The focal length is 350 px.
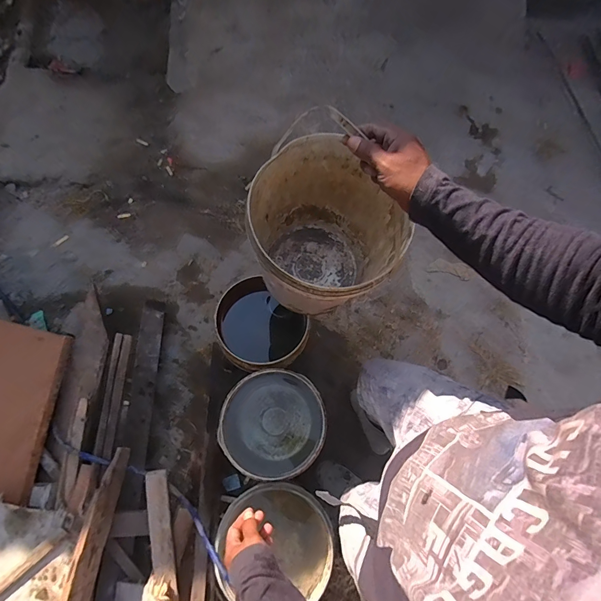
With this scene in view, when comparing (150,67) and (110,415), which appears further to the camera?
(150,67)

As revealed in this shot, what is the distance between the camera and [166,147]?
1715 millimetres

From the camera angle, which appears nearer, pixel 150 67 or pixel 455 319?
pixel 455 319

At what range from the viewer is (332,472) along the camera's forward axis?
4.147 ft

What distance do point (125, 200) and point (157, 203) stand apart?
0.485 ft

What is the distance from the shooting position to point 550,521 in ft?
0.787

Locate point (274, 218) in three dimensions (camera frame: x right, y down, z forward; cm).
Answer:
(-6.4, -20.5, 88.6)

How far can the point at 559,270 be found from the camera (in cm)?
37.9

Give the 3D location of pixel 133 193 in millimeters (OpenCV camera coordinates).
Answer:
(-775, -497, 1639)

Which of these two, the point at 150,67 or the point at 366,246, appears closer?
the point at 366,246

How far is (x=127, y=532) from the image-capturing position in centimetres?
106.3

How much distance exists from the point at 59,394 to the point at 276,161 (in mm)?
1066

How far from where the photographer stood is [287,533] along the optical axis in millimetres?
1154

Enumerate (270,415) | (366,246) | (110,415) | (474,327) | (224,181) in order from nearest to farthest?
(366,246), (110,415), (270,415), (474,327), (224,181)

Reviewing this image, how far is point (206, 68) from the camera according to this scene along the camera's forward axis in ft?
5.762

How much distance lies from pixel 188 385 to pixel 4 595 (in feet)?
2.300

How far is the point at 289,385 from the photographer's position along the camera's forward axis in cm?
129.2

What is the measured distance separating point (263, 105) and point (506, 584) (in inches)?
75.00

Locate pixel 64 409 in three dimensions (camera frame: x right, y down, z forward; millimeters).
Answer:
(-769, 356, 1148)

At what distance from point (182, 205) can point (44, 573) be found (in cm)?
136.3

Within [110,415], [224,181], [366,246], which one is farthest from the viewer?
[224,181]

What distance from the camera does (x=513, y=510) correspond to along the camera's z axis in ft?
0.916

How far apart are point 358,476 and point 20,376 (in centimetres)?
115.2
